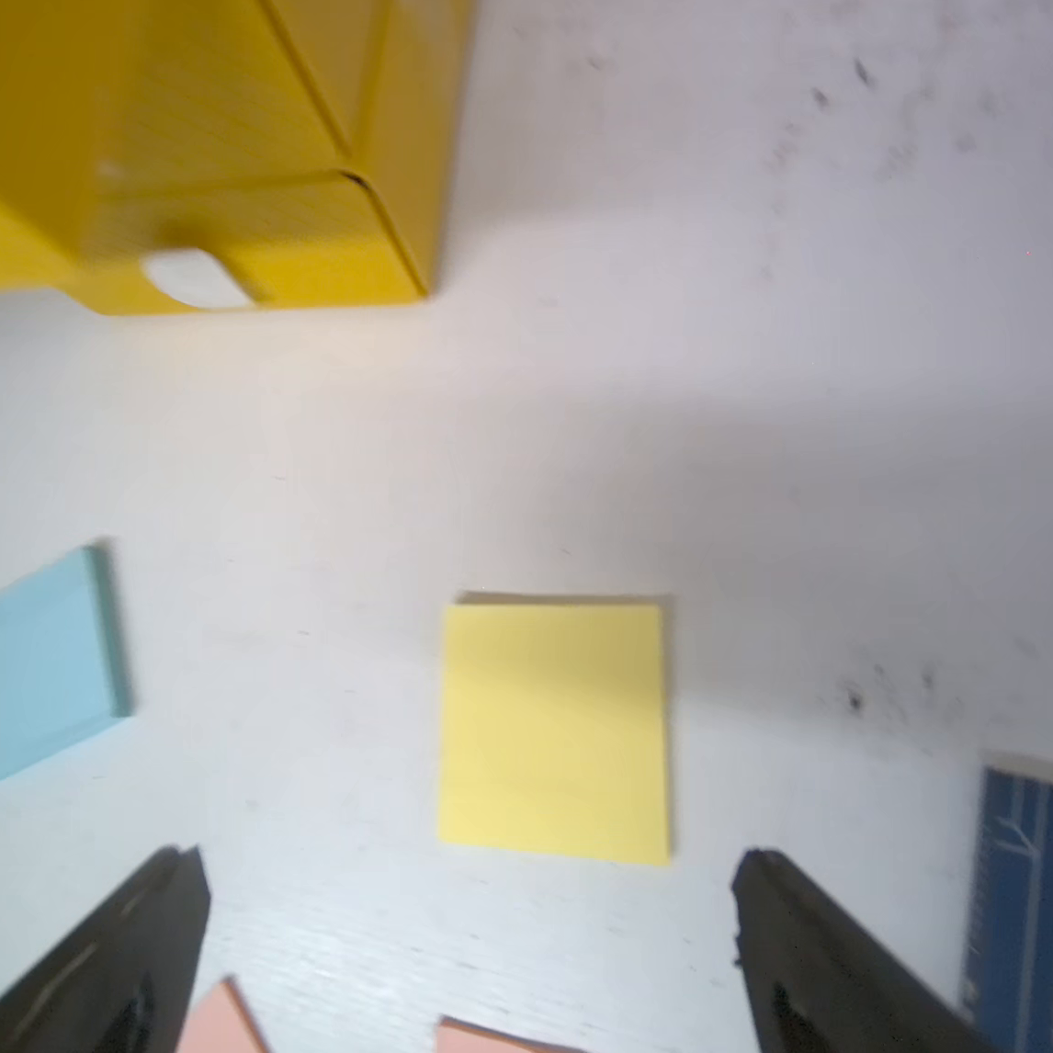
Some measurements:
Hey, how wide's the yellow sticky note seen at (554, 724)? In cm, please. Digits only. 7.6
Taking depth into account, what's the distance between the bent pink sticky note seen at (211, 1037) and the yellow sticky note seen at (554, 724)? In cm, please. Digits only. 16.4
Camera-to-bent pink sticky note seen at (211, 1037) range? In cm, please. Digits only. 22.3
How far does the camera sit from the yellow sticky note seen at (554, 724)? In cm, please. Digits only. 21.5
